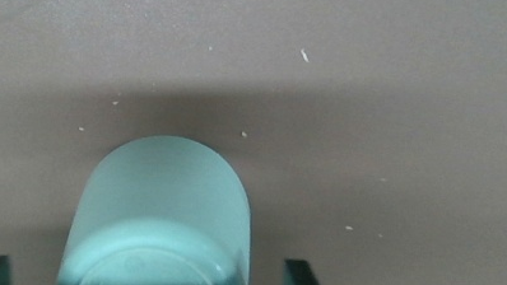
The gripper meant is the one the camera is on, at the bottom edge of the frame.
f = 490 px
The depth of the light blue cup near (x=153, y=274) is 13 centimeters.
